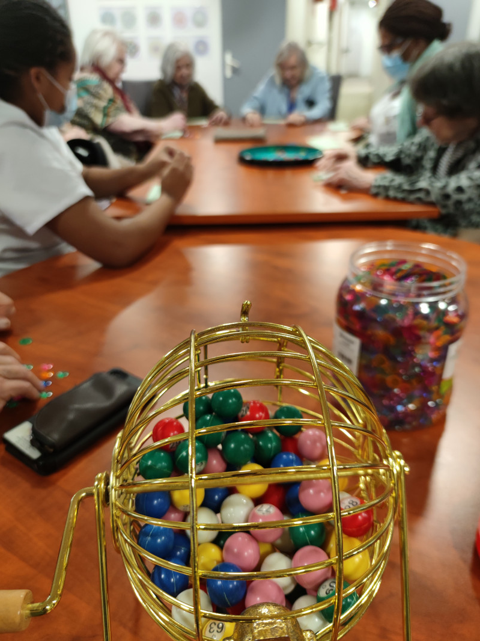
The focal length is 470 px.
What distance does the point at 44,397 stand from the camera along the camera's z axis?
1.95ft

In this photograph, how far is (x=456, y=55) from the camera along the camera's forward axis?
118 cm

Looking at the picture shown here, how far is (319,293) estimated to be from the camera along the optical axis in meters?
0.83

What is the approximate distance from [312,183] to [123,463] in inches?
48.8

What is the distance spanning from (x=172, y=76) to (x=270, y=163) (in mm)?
2280

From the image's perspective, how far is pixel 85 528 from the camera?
1.42 feet

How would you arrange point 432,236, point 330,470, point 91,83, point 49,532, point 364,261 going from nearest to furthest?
point 330,470, point 49,532, point 364,261, point 432,236, point 91,83

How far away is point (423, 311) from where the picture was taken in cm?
48

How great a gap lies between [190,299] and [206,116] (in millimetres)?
3226

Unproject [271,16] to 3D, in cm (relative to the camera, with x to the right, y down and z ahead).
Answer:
(27, -267, 413)

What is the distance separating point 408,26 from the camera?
1.80 metres

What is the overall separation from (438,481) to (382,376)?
117 mm

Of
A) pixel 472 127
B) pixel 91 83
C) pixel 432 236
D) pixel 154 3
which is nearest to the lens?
pixel 432 236

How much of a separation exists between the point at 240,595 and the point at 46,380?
1.40 ft

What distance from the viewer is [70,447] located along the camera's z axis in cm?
50

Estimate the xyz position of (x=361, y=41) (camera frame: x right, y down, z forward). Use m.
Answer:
(1.32, -3.04, 5.11)

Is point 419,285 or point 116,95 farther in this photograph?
point 116,95

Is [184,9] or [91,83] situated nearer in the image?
[91,83]

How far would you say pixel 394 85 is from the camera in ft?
7.10

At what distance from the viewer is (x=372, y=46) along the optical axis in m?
5.08

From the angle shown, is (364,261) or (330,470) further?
(364,261)

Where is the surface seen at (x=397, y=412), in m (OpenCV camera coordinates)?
(0.18, 0.10, 0.53)

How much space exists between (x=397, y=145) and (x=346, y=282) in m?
1.34
